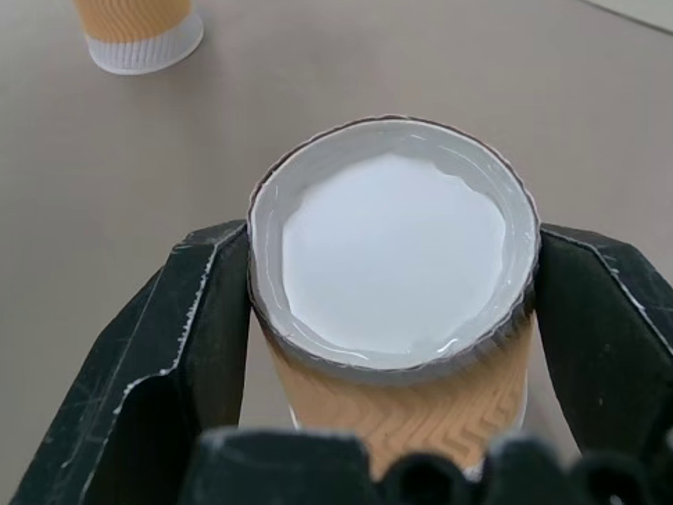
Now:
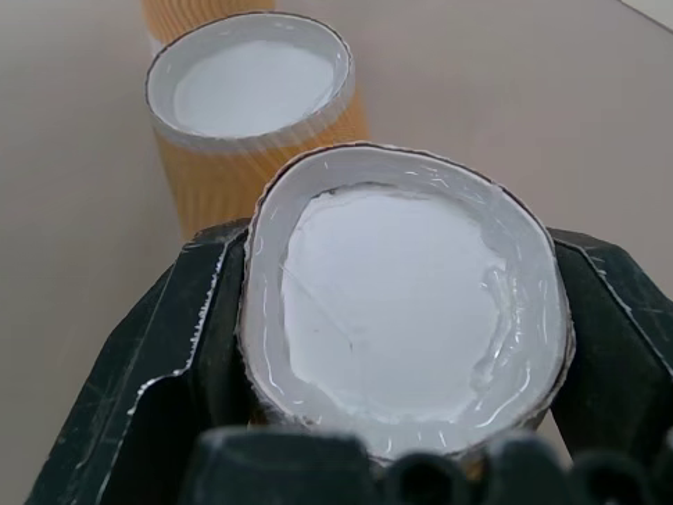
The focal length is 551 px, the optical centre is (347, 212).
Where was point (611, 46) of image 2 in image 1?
out of view
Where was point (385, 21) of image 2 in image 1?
[279, 2]
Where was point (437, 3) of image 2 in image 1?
out of view
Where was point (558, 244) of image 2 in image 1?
on the gripper
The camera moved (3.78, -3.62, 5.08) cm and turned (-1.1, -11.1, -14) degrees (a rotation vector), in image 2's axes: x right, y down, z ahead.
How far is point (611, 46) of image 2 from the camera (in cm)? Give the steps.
In image 1: out of view, so can't triangulate
Depth by eye ~ 26.7 cm
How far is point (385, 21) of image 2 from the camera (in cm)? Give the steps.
In image 1: (279, 2)
Lens distortion: small
Corrected for the turn = (279, 2) rotated by (1.1, 11.1, 14) degrees = (440, -8)
Disparity in x = 440 - 385 = 55 px
Pixels from centre = 440 - 347 = 93 px
Depth = (focal length * move right - pixels from centre * move ahead) / disparity = (551 * 3.78 - 93 * 5.08) / 55 = (2082.78 - 472.44) / 55 = 1610.34 / 55 = 29.3 cm
